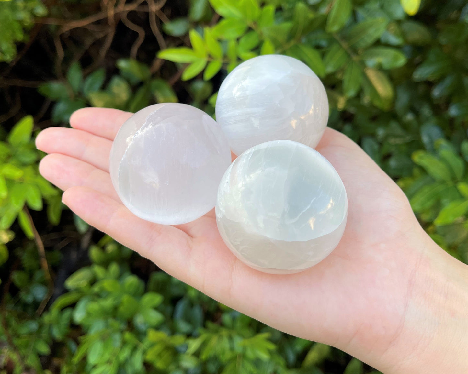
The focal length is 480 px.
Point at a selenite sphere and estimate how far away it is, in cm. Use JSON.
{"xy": [281, 207], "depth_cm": 21.3}
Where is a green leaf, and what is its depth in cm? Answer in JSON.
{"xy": [383, 57], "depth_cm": 26.3}
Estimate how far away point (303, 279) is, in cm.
23.2
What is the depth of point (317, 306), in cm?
22.7
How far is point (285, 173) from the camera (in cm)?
21.5
